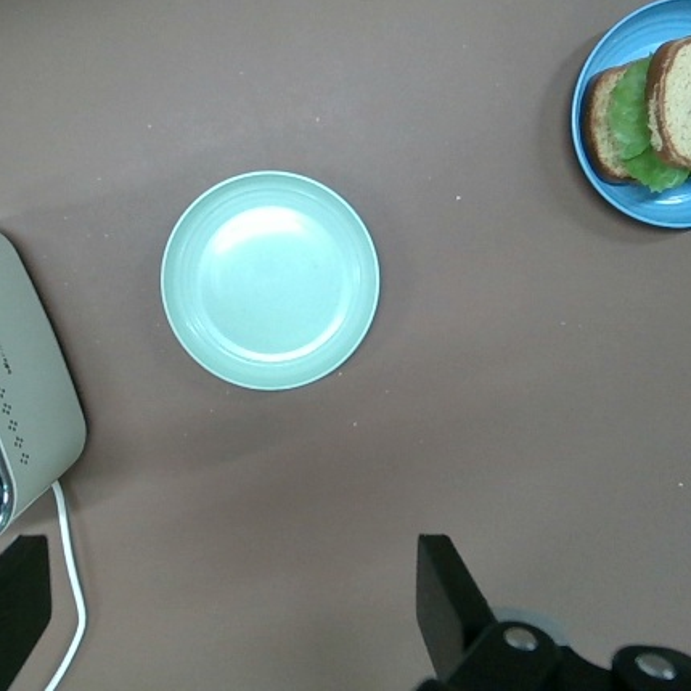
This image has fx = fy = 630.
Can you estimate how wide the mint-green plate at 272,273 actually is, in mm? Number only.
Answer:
198
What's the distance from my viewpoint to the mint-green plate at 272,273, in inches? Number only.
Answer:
22.9
